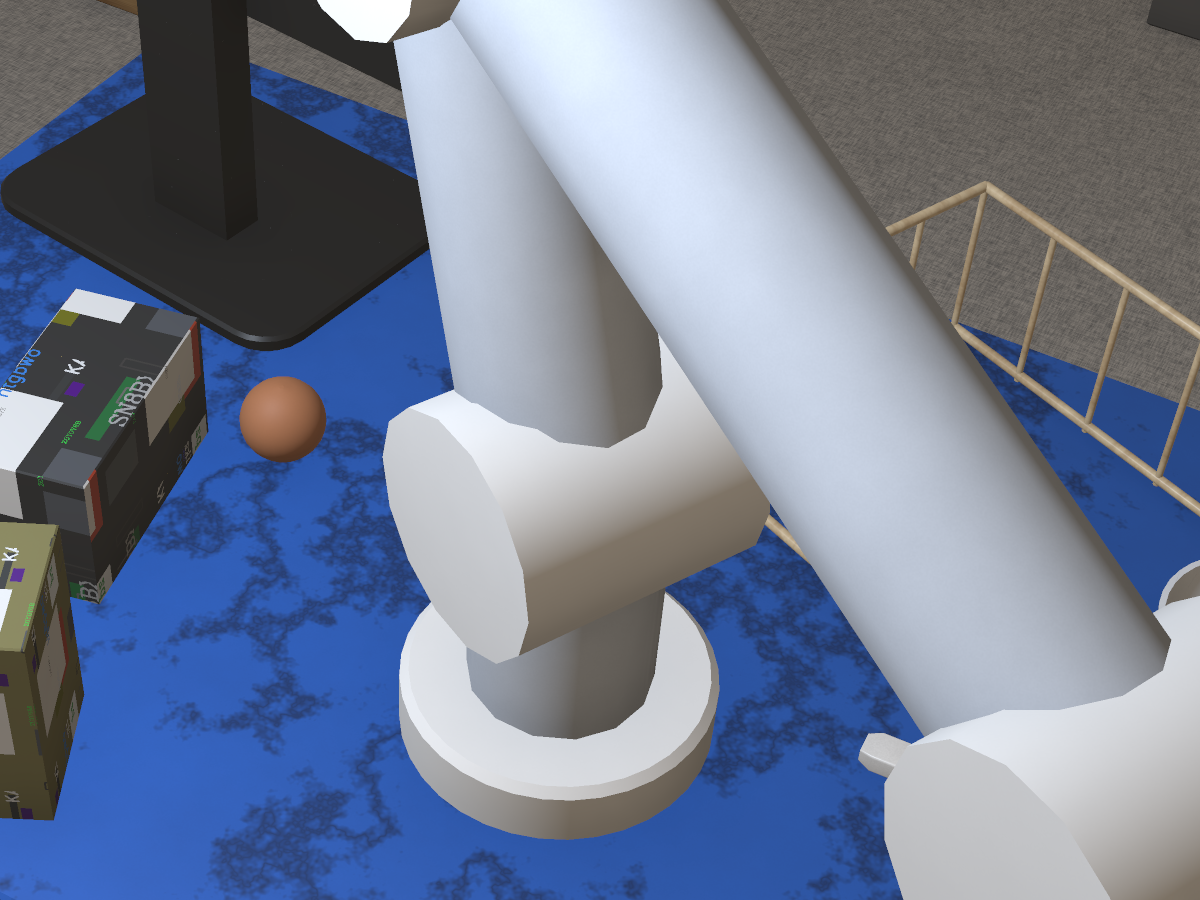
How much farther from the camera is the surface at <81, 51> than the box at pixel <101, 429>, in mm?
Just about 1488 mm.
How much farther from the camera is the surface at <187, 453> than the surface at <1002, 783>, in mm?
Just about 442 mm.
How much farther from the camera is the ball at pixel <282, 419> than the surface at <591, 598>, in mm?
Just about 221 mm.
How much farther from the camera is the surface at <387, 515> than the surface at <629, 325>, in mm?
Just about 248 mm.
How far is the surface at <81, 51> located from the box at pixel <101, 429>, in mm?
That's roughly 1597 mm.
In this picture, how far from the camera is the surface at <444, 761>, in mm?
The depth is 910 mm.
How far apart, point to point, are the surface at <591, 598> and the ball at pixel <282, 419>, in mm?
I'd say 278 mm.
